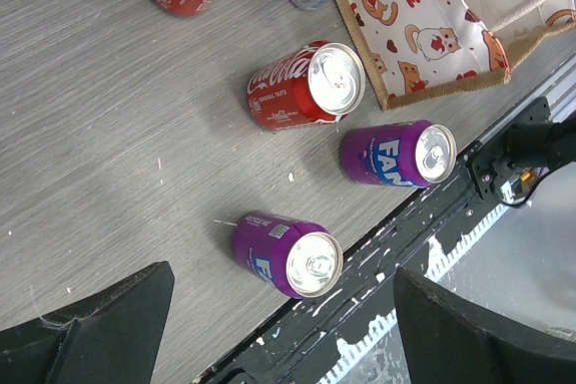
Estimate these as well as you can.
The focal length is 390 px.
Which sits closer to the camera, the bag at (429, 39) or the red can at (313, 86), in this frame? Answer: red can
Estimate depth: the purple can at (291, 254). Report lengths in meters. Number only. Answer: 0.308
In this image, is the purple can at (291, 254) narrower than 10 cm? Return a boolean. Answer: true
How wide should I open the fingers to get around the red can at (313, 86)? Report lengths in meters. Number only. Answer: 0.058
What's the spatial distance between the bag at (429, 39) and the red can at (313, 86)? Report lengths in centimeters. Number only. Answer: 15.1
